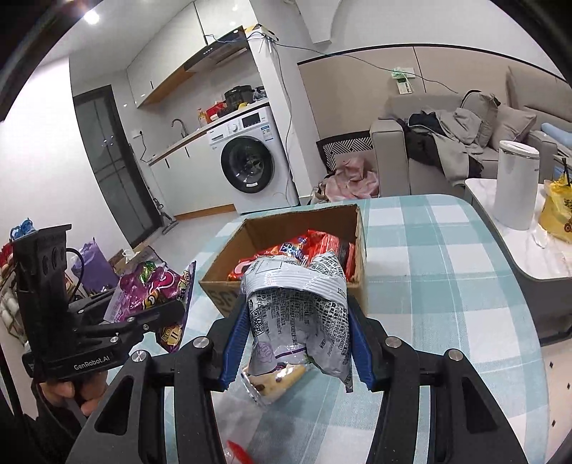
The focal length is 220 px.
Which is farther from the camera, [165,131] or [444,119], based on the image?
[165,131]

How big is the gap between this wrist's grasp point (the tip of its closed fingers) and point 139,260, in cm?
17.3

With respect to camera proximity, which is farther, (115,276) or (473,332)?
(115,276)

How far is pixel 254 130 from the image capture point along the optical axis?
159.8cm

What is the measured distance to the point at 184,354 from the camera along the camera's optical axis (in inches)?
2.48

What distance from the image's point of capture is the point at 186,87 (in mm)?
2259

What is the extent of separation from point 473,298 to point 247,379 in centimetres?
34.9

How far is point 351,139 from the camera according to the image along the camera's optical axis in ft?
6.65

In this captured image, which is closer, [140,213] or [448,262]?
[448,262]

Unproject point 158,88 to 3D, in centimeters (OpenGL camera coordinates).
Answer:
(-187.9, 217.9, -195.7)

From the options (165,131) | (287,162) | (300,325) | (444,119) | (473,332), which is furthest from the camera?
(165,131)

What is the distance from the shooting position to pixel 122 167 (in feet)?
7.21

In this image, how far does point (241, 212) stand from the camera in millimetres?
2248

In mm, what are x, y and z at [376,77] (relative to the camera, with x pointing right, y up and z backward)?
(796, 1672, -1570)

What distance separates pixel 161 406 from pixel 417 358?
0.304 feet

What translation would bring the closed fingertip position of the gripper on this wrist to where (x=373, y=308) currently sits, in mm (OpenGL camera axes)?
(116, -56, -179)

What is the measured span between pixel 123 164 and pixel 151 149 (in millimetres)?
556

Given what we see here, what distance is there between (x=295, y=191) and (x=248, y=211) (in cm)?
58.8

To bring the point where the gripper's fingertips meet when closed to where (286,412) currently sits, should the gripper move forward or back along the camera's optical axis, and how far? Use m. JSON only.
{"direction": "forward", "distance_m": 0.082}

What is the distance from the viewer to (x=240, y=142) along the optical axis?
5.606ft

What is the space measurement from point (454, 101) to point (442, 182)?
1163mm

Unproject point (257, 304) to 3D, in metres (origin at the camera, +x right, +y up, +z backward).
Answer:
(-0.018, -0.026, -0.097)

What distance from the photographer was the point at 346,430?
17.3 cm

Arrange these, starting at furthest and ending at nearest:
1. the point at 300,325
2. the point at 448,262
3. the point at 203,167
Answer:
the point at 203,167 → the point at 448,262 → the point at 300,325

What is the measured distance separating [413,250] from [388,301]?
137 mm

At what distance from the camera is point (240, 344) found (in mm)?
82

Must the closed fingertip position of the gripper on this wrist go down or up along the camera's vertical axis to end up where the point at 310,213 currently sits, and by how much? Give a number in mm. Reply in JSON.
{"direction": "up", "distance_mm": 93}
